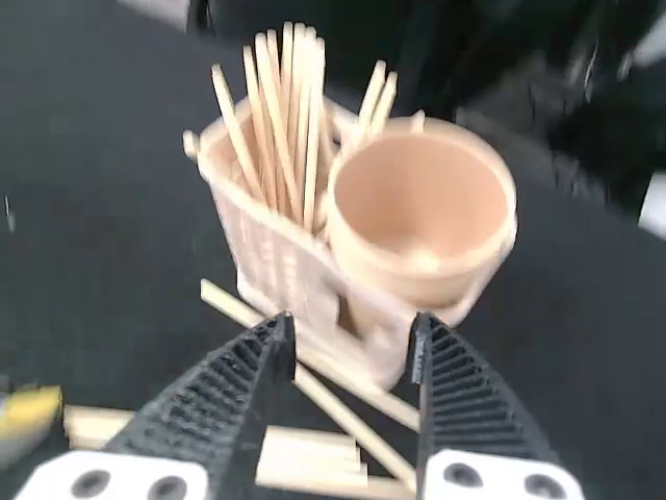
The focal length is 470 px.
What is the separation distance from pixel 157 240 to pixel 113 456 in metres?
0.304

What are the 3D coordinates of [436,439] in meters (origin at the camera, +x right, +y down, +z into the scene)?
(0.019, 0.034, 0.083)

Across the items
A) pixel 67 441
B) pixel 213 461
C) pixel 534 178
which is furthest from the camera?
pixel 534 178

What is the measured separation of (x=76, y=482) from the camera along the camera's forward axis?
7.2 centimetres

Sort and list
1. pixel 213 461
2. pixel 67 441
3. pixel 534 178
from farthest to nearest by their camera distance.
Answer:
pixel 534 178
pixel 67 441
pixel 213 461

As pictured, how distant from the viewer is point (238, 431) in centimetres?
8.7

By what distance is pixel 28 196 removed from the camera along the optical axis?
381 mm

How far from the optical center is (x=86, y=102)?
423 mm

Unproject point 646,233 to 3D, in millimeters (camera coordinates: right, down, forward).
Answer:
(263, -7, 390)

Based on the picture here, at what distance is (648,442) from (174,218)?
379mm

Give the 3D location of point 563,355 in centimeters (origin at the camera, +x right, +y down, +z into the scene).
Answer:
(17.2, 8.2, 34.5)

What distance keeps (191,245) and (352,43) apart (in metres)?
0.455

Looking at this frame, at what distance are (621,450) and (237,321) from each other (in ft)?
0.914

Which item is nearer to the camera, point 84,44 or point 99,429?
point 99,429

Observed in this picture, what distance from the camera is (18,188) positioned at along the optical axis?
383 millimetres

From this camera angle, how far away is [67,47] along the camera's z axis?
45.0 centimetres

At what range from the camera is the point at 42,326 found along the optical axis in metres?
0.329

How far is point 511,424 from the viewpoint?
0.277 feet

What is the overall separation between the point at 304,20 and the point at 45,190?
1.416ft

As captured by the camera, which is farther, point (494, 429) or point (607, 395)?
point (607, 395)

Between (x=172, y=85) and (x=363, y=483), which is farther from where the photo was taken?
(x=172, y=85)

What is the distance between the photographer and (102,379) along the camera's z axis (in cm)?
31.8

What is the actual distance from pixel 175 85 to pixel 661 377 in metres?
0.461
